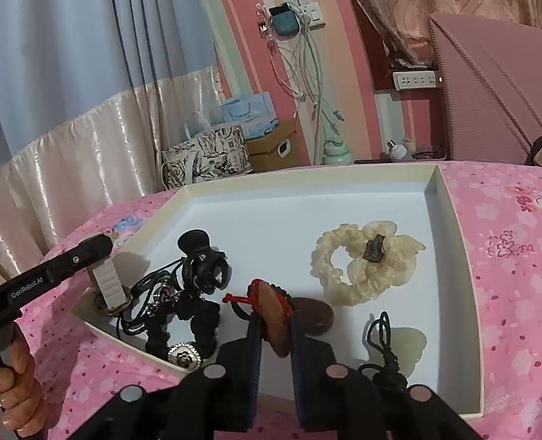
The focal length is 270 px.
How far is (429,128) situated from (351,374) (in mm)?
995

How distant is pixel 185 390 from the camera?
0.061m

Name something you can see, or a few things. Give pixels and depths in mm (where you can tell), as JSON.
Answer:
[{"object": "red cord", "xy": [249, 299]}, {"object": "amber pendant", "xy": [270, 319], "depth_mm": 107}, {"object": "white tray", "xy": [448, 222], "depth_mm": 188}]

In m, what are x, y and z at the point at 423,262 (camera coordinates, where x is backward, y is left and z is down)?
(-0.188, -0.118, 0.031)

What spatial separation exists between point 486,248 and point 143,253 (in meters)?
0.357

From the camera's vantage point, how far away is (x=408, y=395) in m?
0.056

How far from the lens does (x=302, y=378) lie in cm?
7.0

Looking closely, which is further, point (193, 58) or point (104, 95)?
point (193, 58)

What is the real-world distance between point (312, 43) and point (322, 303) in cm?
91.7

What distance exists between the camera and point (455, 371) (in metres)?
0.106

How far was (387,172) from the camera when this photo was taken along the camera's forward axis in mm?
271

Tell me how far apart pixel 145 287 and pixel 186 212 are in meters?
0.148

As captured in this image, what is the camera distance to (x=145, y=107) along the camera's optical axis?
0.616m

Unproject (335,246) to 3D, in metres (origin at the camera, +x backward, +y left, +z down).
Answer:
(-0.197, -0.048, 0.019)

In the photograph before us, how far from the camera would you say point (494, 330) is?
11.7 centimetres

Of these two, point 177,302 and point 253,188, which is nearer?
point 177,302

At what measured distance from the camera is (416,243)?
17.7cm

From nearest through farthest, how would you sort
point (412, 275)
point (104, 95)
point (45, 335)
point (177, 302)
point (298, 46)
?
point (412, 275)
point (177, 302)
point (45, 335)
point (104, 95)
point (298, 46)
